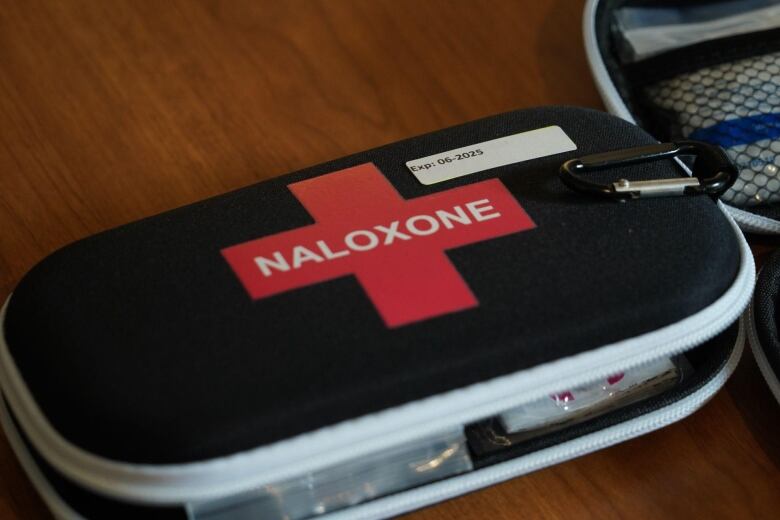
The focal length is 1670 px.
**How far does the camera sit from the white label sticker, in centimetres? Reply in plain English.**
In this image, the depth of the white label sticker is roughly 44.1cm.

**Does the metal carabiner clip lie beyond 24cm of the camera? Write 1 for yes and 0 for no.**
1

**How far is the spot at pixel 435,54 from where the picture was taken, in centimetres? Reply in plain English.**
Seen from the camera, the spot at pixel 435,54 lies at a depth of 53.1cm.

